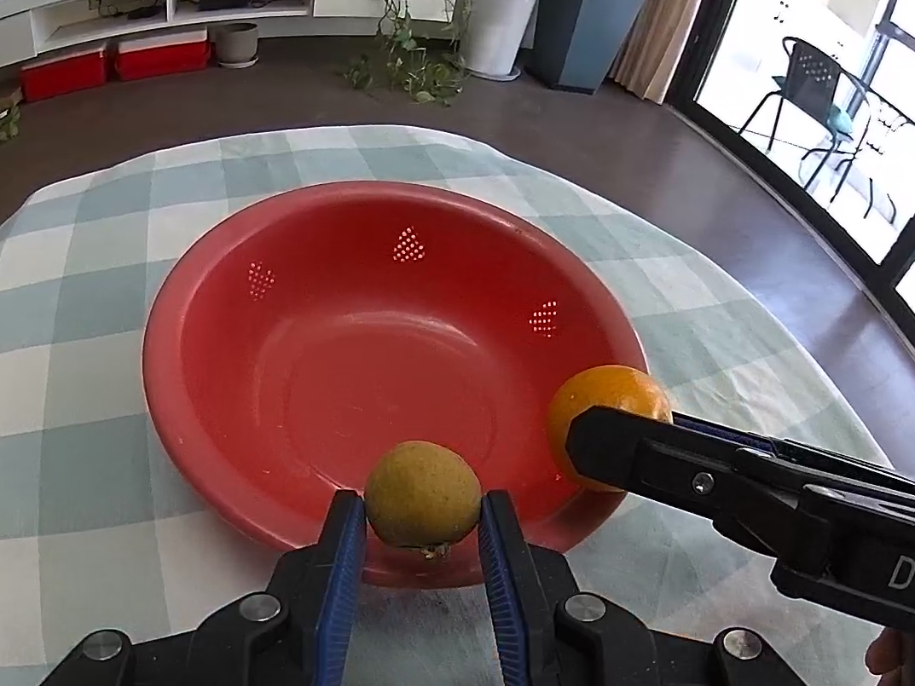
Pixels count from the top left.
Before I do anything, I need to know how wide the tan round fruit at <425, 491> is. Roughly 2.7 cm.
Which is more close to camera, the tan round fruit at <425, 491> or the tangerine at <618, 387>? The tan round fruit.
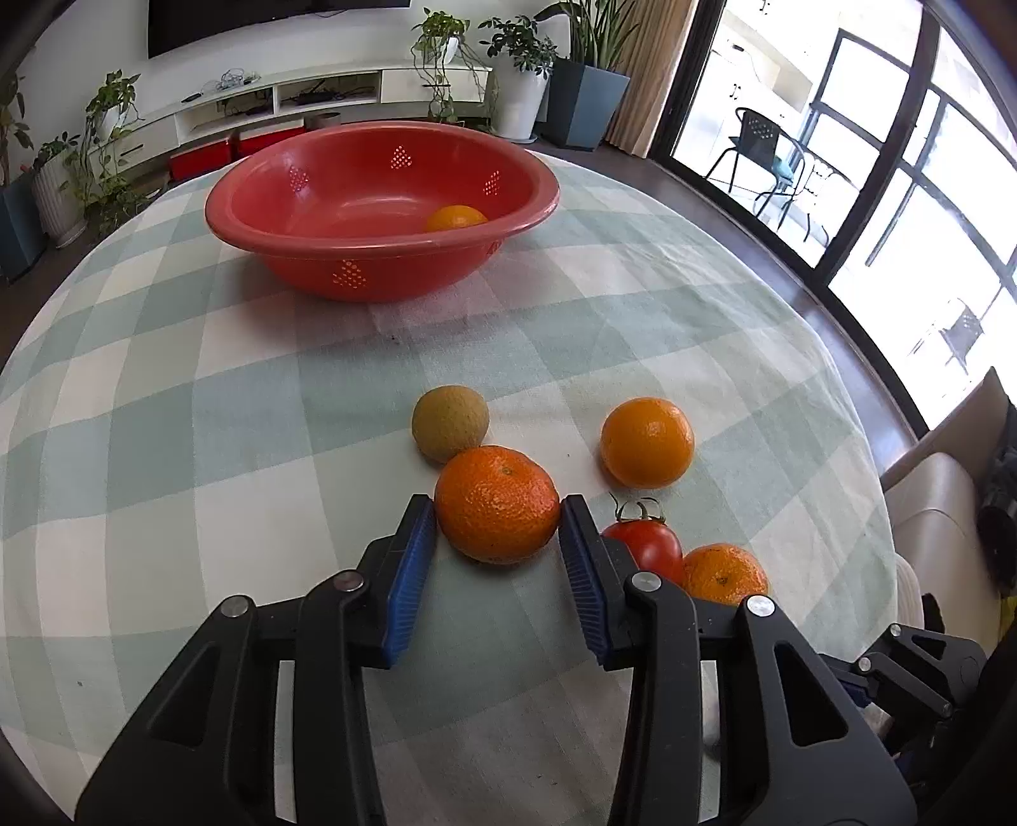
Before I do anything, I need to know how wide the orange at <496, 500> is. Roughly 3.8 cm.
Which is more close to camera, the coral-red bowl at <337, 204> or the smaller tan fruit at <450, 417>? The smaller tan fruit.
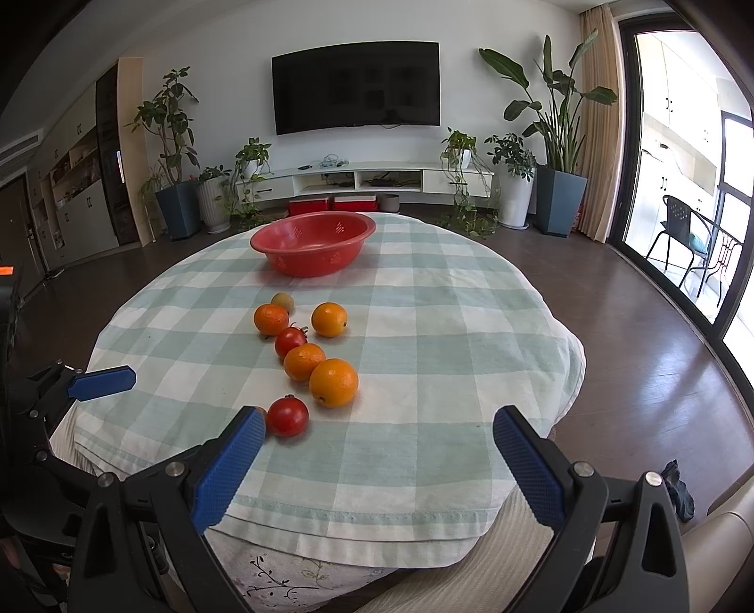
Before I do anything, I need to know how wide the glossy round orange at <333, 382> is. Roughly 3.8 cm.
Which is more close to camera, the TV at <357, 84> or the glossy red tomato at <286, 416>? The glossy red tomato.
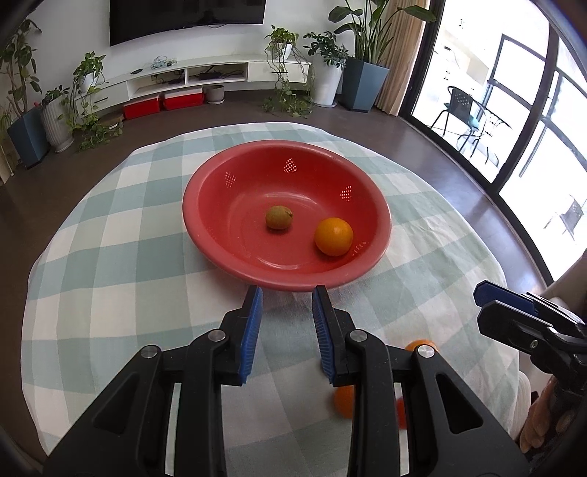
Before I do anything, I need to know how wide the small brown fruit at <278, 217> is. Roughly 2.8 cm.
